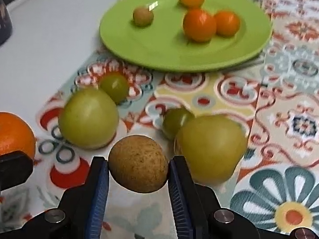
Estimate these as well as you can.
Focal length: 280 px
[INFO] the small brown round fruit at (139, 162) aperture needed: 25 mm
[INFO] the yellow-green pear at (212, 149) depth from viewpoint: 164 mm
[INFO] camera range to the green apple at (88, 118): 199 mm
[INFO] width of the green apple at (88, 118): 44 mm
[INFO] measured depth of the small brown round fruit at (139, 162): 107 mm
